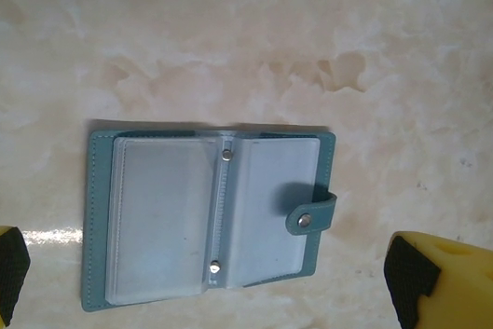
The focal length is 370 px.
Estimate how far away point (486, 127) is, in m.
0.310
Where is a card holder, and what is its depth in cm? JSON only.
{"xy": [101, 223], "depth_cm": 19.5}
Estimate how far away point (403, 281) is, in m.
0.085
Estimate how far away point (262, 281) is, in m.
0.240
